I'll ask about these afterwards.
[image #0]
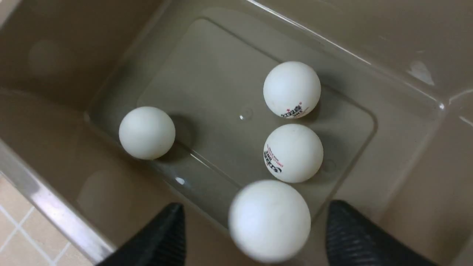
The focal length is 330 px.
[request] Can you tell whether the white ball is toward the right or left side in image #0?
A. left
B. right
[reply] A
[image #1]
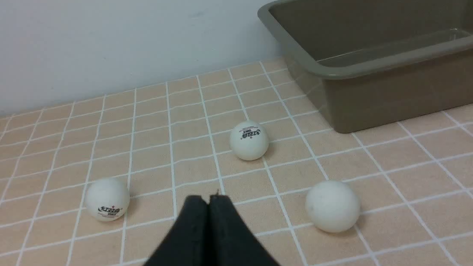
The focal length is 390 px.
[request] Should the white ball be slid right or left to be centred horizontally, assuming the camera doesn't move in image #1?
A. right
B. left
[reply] B
